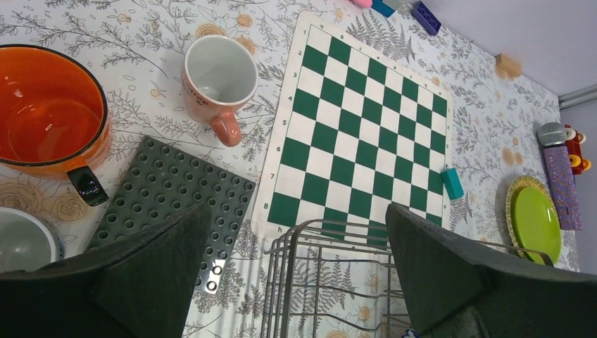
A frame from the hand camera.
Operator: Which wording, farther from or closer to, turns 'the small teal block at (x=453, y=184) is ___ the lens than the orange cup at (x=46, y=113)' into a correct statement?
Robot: farther from
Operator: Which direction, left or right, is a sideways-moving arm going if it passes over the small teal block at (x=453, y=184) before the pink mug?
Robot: left
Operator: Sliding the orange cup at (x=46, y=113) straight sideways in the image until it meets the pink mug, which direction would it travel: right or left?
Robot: right
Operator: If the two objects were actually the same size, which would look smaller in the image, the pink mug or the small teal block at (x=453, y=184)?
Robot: the small teal block
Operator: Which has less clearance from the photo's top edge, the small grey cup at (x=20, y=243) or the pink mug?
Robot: the pink mug
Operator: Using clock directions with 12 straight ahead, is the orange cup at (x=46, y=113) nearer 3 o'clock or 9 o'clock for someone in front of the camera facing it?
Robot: 3 o'clock
